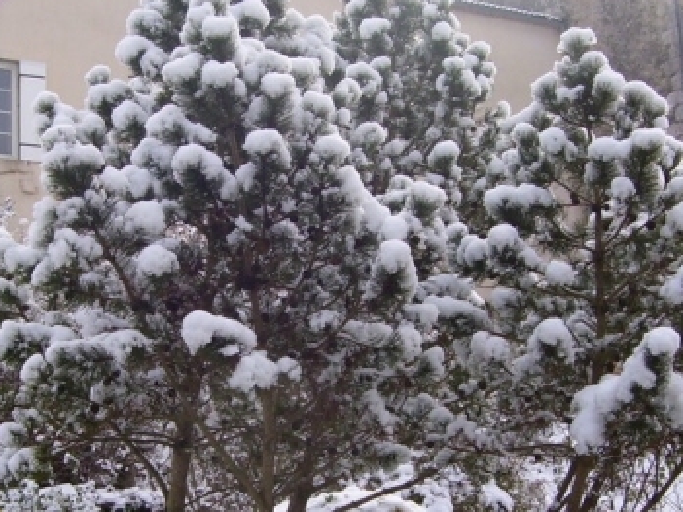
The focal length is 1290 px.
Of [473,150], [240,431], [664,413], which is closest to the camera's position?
[664,413]

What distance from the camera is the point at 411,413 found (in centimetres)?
534

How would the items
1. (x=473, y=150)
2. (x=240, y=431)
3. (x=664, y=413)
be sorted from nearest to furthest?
1. (x=664, y=413)
2. (x=240, y=431)
3. (x=473, y=150)

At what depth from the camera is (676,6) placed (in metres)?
22.9

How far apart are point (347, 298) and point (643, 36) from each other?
19.0m

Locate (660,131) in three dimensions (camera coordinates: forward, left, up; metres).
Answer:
(5.06, -1.22, 0.47)

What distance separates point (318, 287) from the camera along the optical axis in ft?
17.1

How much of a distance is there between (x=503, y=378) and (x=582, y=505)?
23.2 inches

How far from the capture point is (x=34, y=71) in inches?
706

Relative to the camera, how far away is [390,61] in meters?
6.59

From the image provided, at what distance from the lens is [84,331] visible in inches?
207

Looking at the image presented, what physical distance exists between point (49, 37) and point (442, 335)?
1382cm

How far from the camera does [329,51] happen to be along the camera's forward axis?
5.88 metres

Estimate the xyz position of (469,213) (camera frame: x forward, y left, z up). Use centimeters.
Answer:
(631, -62, 20)

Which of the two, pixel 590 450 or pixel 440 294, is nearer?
pixel 590 450

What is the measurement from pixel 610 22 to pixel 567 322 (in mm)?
18672

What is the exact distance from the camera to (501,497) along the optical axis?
9628 millimetres

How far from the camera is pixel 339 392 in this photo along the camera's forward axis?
17.3 feet

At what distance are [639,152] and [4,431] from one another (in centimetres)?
279

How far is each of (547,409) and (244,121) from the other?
1.70m

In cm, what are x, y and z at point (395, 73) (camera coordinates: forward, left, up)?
(662, -27, 93)

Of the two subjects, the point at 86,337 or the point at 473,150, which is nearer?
the point at 86,337
